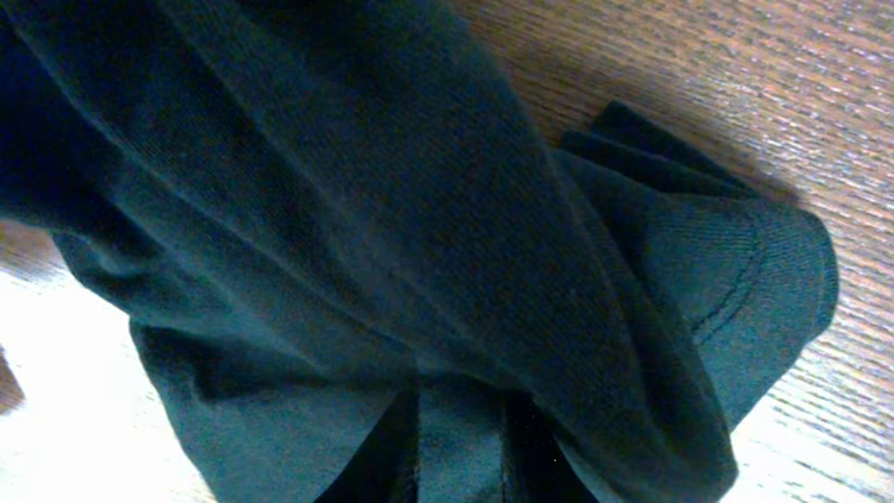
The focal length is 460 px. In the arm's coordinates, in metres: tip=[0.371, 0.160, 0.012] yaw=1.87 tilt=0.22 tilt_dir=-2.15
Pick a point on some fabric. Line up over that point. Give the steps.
Fabric: at (461, 313)
Going straight down, the gripper lands at: (455, 363)
Offset right in the image ≈ 0.006 m
Offset up in the image ≈ 0.029 m
Image right, in the arm's axes = (cos(yaw), sin(yaw)) = (cos(1.87), sin(1.87)) = (-0.295, 0.956)
Image up, in the arm's axes = (-sin(yaw), cos(yaw)) = (-0.956, -0.295)
Move = offset right × image right + offset up × image up = 0.006 × (-0.295, 0.956) + 0.029 × (-0.956, -0.295) = (-0.029, -0.003) m
Goal = tip + move = (0.371, 0.160) + (-0.029, -0.003) = (0.342, 0.157) m
Length of the move = √((-0.029)² + (-0.003)²) = 0.029 m
Lined up before the move (within 0.02 m)? 0.029 ≥ 0.02, so no
